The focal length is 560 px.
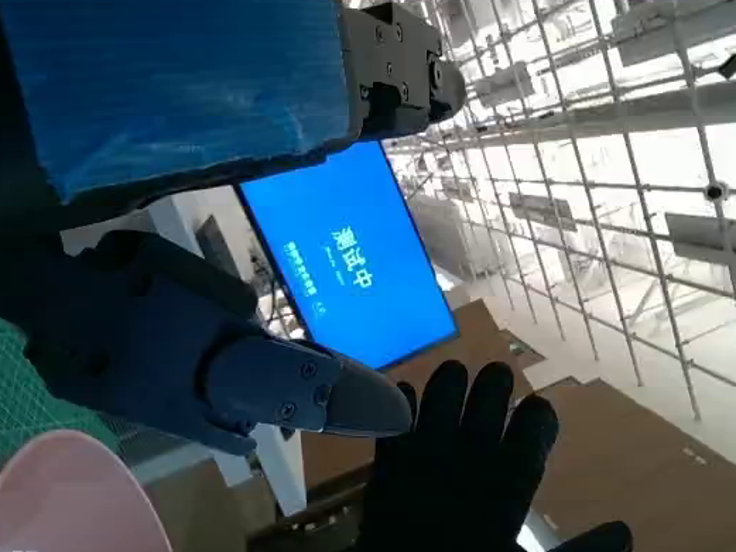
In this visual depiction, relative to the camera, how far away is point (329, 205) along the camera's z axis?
1255 millimetres

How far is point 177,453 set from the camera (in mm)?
1451

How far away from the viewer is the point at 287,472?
1156mm

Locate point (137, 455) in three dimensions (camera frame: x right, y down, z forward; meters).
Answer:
(-0.593, 0.461, 1.429)

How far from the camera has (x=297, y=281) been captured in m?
1.26

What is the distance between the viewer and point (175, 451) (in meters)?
1.45

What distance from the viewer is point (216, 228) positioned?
1.22 m

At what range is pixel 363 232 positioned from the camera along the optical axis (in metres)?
1.28

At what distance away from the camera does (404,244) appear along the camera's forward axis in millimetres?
1304

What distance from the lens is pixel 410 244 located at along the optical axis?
1.31 metres
